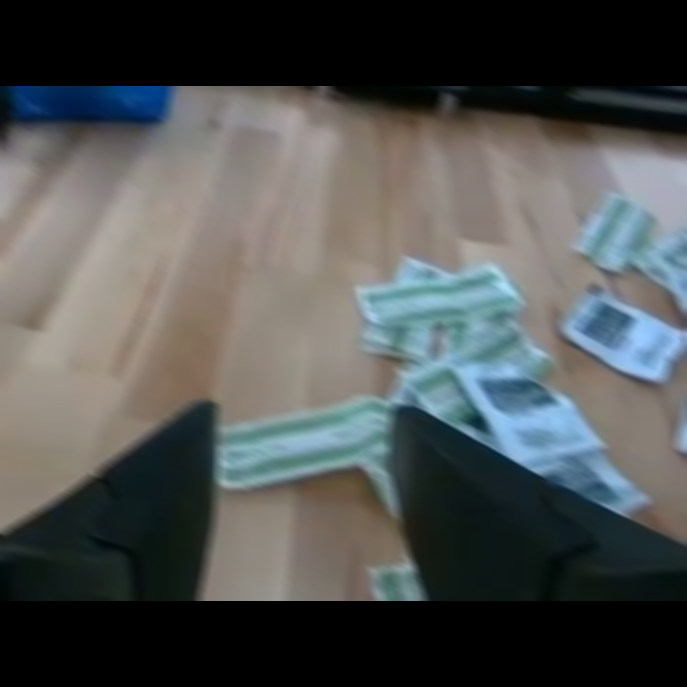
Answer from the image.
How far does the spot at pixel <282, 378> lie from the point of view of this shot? About 0.292 m.
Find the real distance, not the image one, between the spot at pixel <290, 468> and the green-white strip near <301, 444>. About 0.014 m.
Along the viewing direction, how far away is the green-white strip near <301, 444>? About 0.265 m.
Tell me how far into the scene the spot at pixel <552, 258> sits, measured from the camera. About 0.400 m.
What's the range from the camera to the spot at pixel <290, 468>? About 0.256 m.
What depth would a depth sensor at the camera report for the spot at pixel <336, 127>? About 0.485 m.
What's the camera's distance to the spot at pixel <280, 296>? About 0.332 m.
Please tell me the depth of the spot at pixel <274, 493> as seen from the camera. About 0.248 m.
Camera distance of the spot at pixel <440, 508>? About 0.089 m.
